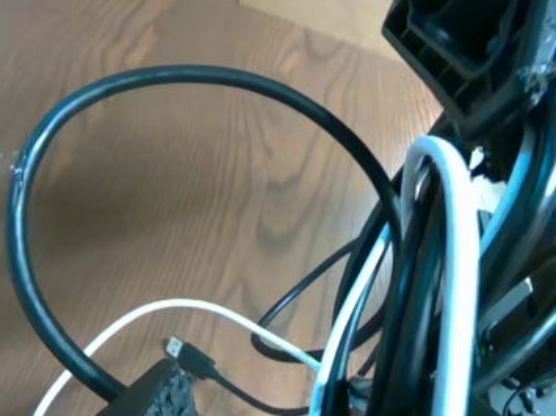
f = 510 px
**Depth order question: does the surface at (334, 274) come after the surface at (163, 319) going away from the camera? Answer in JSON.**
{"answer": true}

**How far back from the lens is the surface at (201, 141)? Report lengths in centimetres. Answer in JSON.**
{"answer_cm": 54.5}

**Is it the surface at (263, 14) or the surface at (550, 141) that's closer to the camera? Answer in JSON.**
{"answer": "surface at (550, 141)"}

